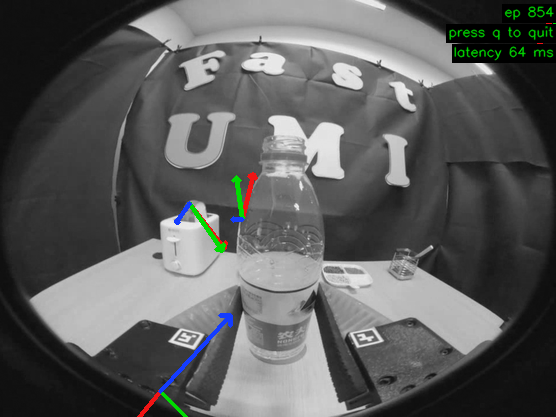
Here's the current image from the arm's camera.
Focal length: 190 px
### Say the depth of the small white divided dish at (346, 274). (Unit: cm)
53.8 cm from the camera.

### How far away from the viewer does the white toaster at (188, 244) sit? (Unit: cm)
It's about 43.5 cm away.

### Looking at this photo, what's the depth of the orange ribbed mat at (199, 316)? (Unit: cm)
About 8.7 cm from the camera.

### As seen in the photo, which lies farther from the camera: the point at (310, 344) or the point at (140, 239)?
Probably the point at (140, 239).

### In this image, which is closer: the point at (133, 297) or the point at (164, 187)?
Should be the point at (133, 297).

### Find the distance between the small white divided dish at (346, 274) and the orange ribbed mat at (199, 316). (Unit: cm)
Looks like 54.8 cm.

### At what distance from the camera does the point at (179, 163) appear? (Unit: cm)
Approximately 70.5 cm.

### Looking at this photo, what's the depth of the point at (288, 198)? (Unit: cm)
Approximately 10.4 cm.

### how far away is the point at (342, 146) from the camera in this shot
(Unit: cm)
77.6 cm or so.

